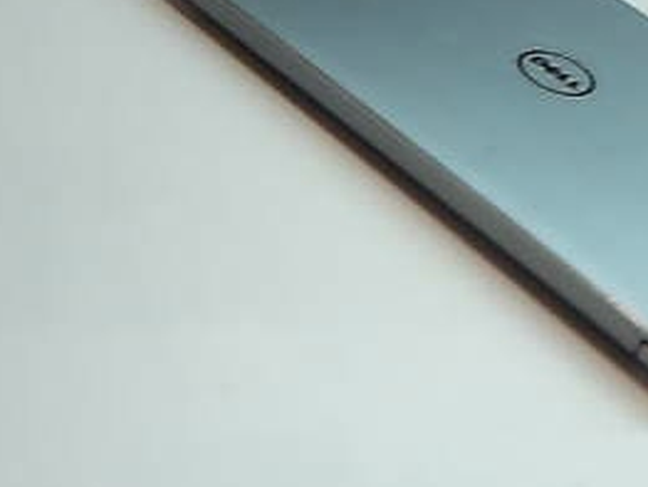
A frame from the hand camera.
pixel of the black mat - No black mat in view.
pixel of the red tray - No red tray in this image.
measured depth of the spot at (416,391) - 15.1 in.
the laptop seen at (523,110) camera depth - 19.8 in.
